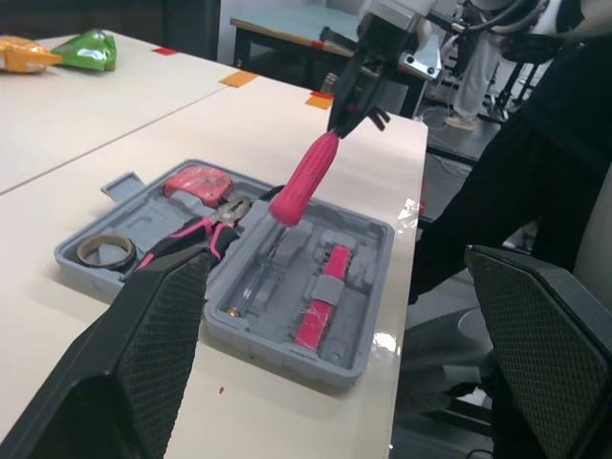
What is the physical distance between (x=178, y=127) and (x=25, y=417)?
0.526 meters

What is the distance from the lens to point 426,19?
1.092 ft

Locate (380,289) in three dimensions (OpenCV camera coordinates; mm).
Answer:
(60, 51, 316)

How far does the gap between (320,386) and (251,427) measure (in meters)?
0.053

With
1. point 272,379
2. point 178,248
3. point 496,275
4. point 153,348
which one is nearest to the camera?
point 153,348

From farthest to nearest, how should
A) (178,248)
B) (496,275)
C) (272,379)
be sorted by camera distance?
1. (178,248)
2. (272,379)
3. (496,275)

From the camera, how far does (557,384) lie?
6.7cm

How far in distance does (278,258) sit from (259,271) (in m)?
0.024

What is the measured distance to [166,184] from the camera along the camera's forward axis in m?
0.374

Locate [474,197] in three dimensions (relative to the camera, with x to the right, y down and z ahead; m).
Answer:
(0.377, -0.069, 0.852)

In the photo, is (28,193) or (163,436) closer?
(163,436)

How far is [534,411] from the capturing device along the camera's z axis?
2.89 inches

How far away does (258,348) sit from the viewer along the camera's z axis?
0.249 metres

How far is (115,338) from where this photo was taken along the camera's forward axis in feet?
0.198

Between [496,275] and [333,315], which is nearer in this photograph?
[496,275]

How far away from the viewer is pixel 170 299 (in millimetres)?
75

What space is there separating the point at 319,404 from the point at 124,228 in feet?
0.715

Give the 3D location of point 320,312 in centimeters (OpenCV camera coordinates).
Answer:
(0.9, 6.2, 28.0)

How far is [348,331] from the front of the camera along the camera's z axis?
0.287m

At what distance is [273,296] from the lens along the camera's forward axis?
0.974 feet

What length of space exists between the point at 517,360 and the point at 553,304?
0.017 meters

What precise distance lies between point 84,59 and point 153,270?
2.271ft

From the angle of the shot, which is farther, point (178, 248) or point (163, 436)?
point (178, 248)
